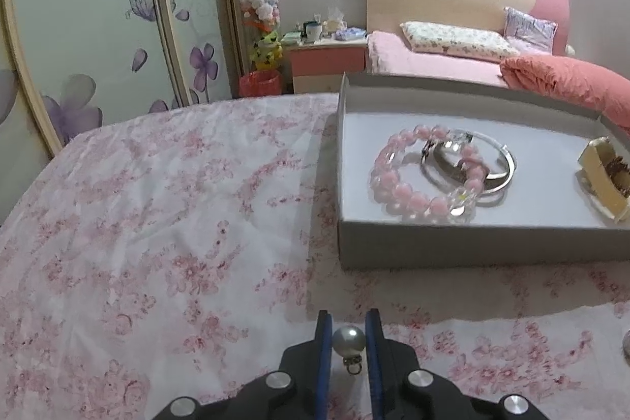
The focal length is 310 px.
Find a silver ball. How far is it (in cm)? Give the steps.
Position in the image: (348, 339)
Opposite edges: (348, 325), (348, 357)
Size in the image = 357 - 325 = 32 px
Real size ≈ 1.2 cm
Depth = focal length · real size / size in the image = 310 · 1.2 / 32 = 11.6 cm
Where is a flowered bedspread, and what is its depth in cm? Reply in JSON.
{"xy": [165, 259], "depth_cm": 16.6}
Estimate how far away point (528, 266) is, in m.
0.161
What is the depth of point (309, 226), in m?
0.183
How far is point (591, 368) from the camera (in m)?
0.117
